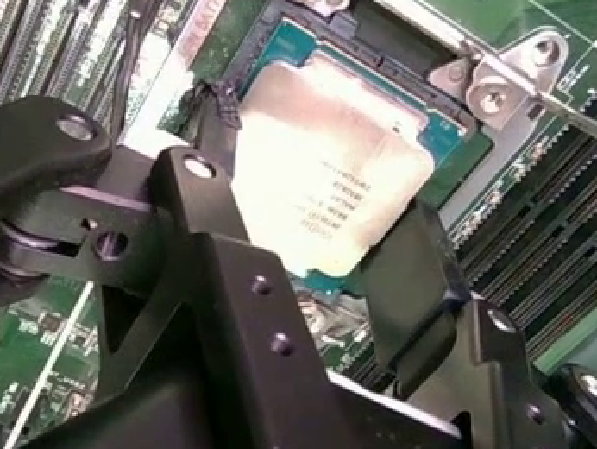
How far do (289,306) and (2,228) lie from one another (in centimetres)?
4.5

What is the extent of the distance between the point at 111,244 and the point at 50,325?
0.089 metres

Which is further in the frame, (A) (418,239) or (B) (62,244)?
(A) (418,239)

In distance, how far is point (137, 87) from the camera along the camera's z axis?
0.147 m

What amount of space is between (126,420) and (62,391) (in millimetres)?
143

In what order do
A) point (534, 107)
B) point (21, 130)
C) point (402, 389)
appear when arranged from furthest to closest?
point (534, 107) > point (402, 389) > point (21, 130)

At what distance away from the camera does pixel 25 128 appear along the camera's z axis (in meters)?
0.099

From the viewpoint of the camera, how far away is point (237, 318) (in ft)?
0.262

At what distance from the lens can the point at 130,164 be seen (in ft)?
0.384

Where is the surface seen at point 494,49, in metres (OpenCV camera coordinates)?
(0.040, -0.036, 0.143)

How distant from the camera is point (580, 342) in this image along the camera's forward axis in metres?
0.182

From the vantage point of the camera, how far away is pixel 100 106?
148mm

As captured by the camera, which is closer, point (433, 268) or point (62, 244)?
point (62, 244)

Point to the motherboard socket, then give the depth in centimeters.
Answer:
[389, 40], 14.1 centimeters

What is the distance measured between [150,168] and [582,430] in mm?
85

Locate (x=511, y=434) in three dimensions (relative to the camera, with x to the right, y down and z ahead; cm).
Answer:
(2.8, 2.8, 9.1)

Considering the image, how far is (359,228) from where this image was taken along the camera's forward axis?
6.18 inches

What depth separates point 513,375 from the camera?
0.105m

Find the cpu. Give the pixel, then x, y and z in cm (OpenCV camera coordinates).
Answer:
(342, 158), at (0.9, -1.4, 14.5)
